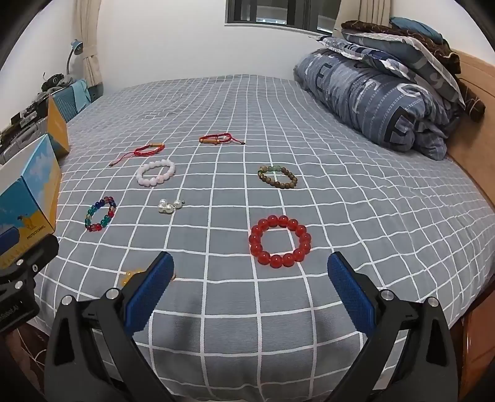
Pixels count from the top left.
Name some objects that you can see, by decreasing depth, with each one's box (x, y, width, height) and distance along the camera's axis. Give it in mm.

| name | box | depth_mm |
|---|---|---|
| red string bracelet | [199, 133, 46, 12] | 421 |
| red string bracelet | [109, 143, 56, 24] | 349 |
| brown bead bracelet | [257, 166, 41, 23] | 319 |
| pearl hair tie | [136, 159, 39, 28] | 280 |
| multicolored bead bracelet | [85, 196, 31, 36] | 242 |
| pearl hair tie | [158, 199, 27, 15] | 236 |
| red bead bracelet | [249, 215, 62, 53] | 195 |

